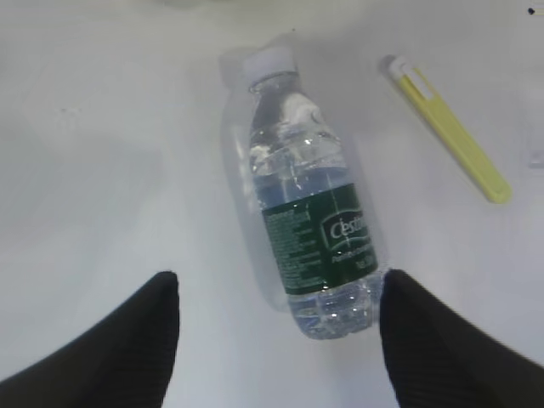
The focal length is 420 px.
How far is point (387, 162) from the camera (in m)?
0.295
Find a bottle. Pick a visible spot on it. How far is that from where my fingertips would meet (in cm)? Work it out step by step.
Where the fingertips would meet: at (279, 300), depth: about 12.0 cm
Bottle: at (304, 187), depth: about 23.6 cm
Ahead = object depth - fingertip depth = 23.6 - 12.0 = 11.6 cm
Right of the fingertips: about 1.6 cm
Down from the fingertips: about -3.3 cm
Total distance = sqrt(ahead^2 + right^2 + down^2) = sqrt(11.6^2 + 1.6^2 + (-3.3)^2) = 12.2 cm
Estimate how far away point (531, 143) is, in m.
0.301
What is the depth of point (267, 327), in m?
0.285
